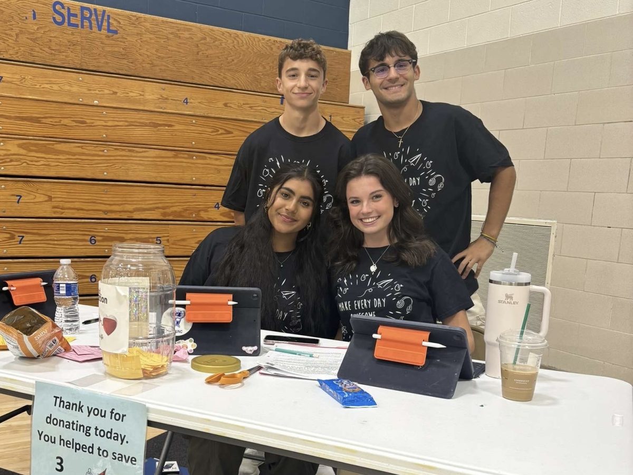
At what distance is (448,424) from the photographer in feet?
3.47

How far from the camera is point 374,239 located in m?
1.78

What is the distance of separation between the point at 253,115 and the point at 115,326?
2.95 m

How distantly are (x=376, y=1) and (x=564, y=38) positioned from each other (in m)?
1.72

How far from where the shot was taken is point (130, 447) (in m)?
1.06

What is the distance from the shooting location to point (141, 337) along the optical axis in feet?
4.13

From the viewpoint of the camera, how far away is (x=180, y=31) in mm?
3793

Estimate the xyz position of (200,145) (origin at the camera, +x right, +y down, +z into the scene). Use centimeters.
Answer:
(-80, -63, 373)

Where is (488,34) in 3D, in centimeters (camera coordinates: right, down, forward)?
(115, -136, 361)

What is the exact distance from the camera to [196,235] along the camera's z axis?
373 cm

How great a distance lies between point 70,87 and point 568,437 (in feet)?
11.0

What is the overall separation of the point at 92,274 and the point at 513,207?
8.98 feet

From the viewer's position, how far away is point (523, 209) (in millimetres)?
3416

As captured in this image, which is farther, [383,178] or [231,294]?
[383,178]

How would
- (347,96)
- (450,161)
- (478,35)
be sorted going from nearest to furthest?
(450,161)
(478,35)
(347,96)

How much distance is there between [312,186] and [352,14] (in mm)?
3279

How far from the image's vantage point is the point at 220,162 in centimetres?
379

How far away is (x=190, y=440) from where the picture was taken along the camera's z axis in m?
1.56

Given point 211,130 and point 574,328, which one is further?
point 211,130

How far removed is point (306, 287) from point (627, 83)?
2.26 meters

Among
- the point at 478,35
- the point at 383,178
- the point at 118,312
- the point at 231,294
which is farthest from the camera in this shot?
the point at 478,35

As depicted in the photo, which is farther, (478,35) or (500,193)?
(478,35)

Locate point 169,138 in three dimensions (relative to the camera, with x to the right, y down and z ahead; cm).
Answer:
(-99, -66, 363)
